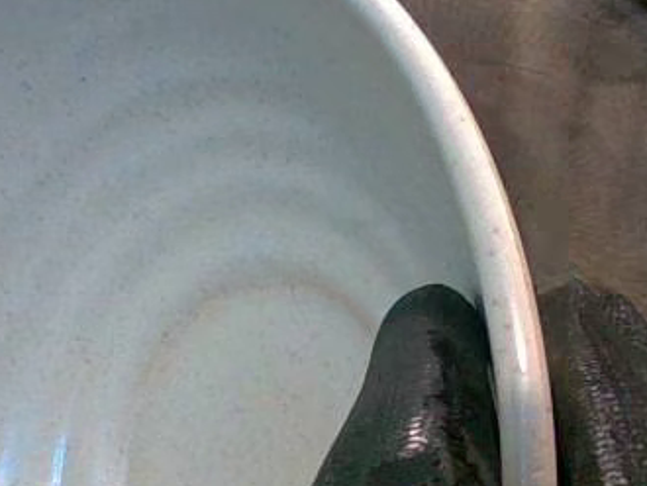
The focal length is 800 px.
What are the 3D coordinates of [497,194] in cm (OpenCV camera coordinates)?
(1.6, -0.4, 7.1)

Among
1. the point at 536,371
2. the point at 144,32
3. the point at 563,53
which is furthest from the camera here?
the point at 563,53

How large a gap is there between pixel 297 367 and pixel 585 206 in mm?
428

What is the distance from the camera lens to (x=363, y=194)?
0.383ft

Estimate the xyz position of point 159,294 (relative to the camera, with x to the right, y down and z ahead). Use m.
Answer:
(-0.029, 0.009, 0.148)

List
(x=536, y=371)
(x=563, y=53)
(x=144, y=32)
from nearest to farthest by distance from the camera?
(x=536, y=371) → (x=144, y=32) → (x=563, y=53)

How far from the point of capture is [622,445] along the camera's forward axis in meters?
0.060

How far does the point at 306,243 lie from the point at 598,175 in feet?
1.398

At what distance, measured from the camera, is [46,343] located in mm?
156

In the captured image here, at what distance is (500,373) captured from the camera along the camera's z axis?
6.6 centimetres

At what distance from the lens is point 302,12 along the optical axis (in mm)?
104

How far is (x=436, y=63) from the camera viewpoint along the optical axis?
7.7cm

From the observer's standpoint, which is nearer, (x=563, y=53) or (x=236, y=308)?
(x=236, y=308)

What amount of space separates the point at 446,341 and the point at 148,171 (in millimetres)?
87

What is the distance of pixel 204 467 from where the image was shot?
0.456 feet

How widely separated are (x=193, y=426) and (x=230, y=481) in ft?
0.041

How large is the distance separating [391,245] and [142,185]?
5.4 centimetres

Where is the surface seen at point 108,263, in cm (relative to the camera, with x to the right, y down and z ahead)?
(-3.9, 0.4, 15.2)

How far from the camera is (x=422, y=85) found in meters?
0.076

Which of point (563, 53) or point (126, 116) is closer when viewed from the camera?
point (126, 116)

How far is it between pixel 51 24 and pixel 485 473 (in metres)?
0.107

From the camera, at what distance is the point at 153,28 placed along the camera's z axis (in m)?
0.129

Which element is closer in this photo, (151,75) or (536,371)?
(536,371)
